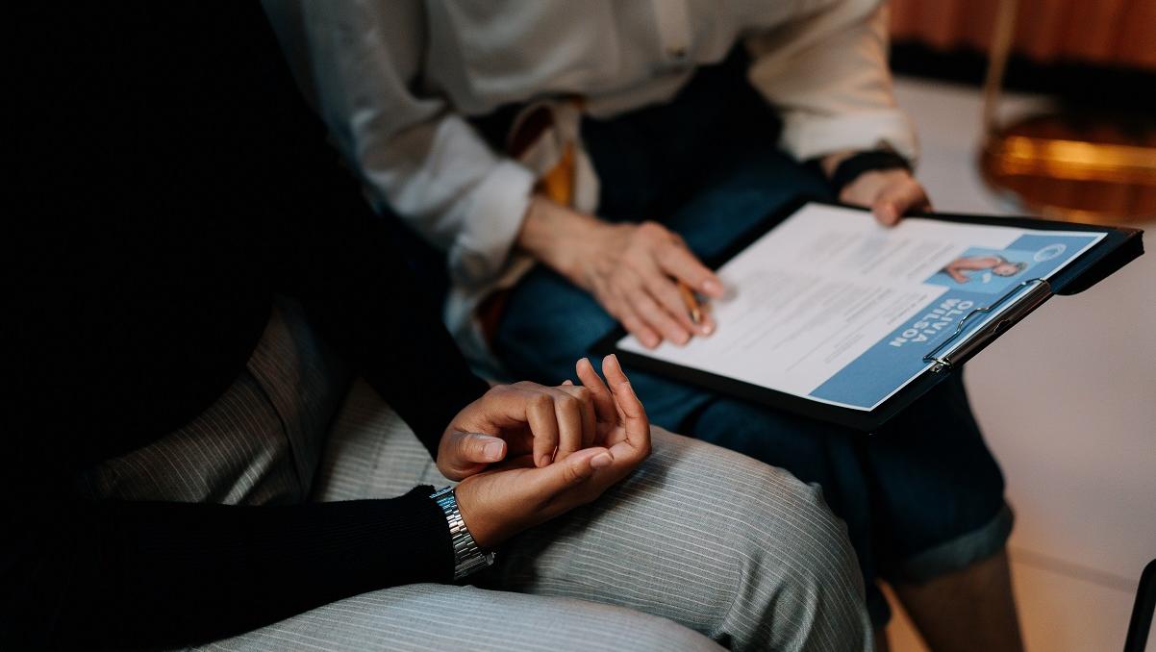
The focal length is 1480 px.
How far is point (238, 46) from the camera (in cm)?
85.9
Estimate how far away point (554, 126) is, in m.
1.07
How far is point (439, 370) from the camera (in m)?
0.89
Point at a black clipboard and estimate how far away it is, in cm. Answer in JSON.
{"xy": [942, 359], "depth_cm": 79.3}
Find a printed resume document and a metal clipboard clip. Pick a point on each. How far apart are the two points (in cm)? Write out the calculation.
Printed resume document: pixel (860, 301), depth ≈ 88.6 cm
Metal clipboard clip: pixel (991, 330), depth ≈ 80.0 cm
Difference in the image plane ≈ 5.7 cm
Depth difference = 88.6 - 80.0 = 8.6 cm
Straight-line distance = √(difference in the image plane² + depth difference²) = √(5.7² + 8.6²) = 10.3 cm
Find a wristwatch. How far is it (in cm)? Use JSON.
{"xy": [462, 538], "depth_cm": 81.3}
